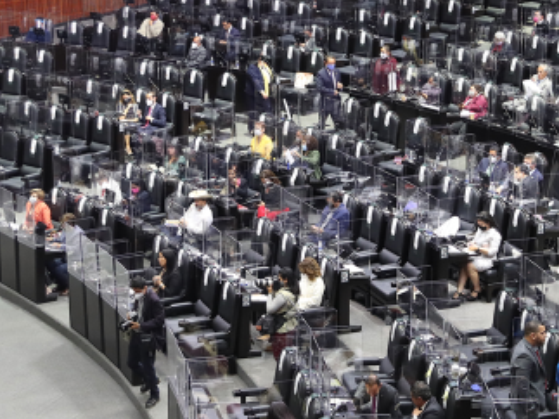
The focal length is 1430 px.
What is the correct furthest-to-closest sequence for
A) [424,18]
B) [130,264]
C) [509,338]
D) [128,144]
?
[424,18] > [128,144] > [130,264] > [509,338]

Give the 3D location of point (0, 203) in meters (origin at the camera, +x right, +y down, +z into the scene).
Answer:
(-3.04, -0.07, 15.64)

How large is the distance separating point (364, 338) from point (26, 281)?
13.8 ft

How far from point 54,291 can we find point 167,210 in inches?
58.6

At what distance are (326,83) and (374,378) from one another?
8.99 metres

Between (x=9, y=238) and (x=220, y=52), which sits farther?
(x=220, y=52)

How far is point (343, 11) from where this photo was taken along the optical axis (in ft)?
74.4

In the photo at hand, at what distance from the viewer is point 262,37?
21927 mm

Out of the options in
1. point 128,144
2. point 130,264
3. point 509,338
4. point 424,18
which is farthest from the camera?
point 424,18

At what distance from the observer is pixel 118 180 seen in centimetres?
1598

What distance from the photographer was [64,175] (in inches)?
671

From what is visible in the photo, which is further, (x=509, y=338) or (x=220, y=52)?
(x=220, y=52)

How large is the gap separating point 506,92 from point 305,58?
372 centimetres

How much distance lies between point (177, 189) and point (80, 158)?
149 cm

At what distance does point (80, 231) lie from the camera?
45.7ft

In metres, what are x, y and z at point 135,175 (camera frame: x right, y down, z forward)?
(-1.62, -0.38, 16.13)

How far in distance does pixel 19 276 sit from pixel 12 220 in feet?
1.99

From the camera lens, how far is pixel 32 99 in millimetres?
20350

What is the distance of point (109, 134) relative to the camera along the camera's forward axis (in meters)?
18.4

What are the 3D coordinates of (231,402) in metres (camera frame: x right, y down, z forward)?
(-0.38, 1.50, 11.12)

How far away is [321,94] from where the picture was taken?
62.1ft

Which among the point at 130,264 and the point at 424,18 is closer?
the point at 130,264

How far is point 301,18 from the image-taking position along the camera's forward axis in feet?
73.6
